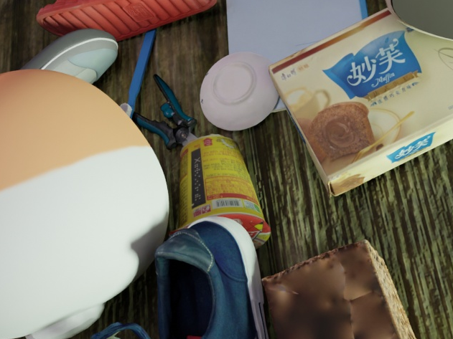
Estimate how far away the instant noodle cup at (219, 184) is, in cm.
71.6
